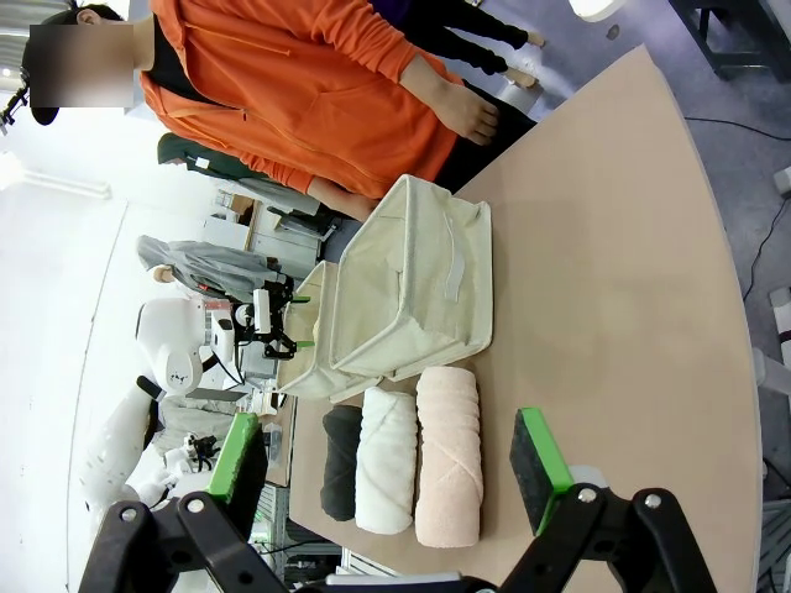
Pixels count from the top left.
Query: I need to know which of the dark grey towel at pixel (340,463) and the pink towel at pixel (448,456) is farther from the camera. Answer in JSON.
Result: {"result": "dark grey towel"}
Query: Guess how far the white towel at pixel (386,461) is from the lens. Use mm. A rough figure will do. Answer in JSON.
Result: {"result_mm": 616}
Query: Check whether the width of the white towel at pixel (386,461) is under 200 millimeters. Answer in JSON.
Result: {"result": true}
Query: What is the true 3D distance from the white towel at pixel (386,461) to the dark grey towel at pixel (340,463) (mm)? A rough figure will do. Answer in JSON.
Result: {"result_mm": 172}
